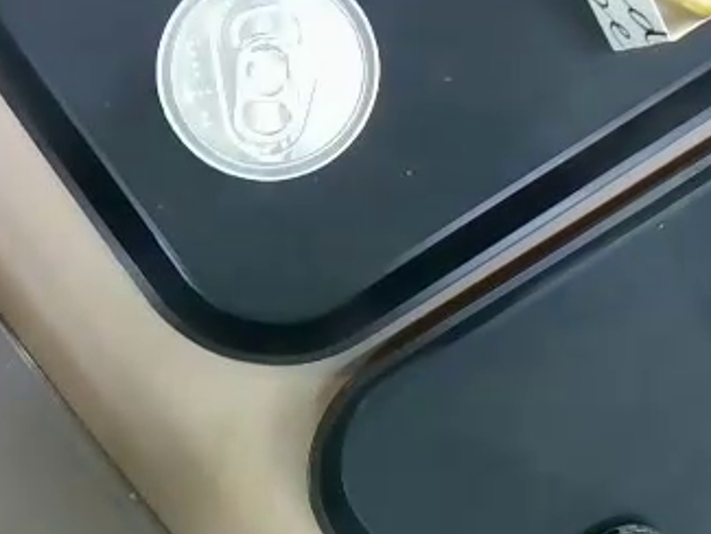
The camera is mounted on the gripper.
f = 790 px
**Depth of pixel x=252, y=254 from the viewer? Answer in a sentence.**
Pixel x=252, y=254 has a depth from the camera of 304 mm.

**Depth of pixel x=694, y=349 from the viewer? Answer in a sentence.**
Pixel x=694, y=349 has a depth from the camera of 324 mm.

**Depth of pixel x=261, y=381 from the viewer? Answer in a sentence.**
Pixel x=261, y=381 has a depth from the camera of 316 mm.

